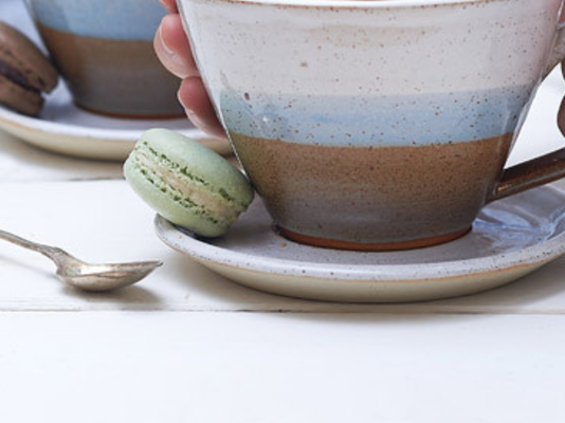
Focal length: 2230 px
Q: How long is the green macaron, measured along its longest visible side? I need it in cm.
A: 4.2
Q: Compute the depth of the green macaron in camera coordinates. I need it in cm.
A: 75.1
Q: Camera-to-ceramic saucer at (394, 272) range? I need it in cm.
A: 70.5
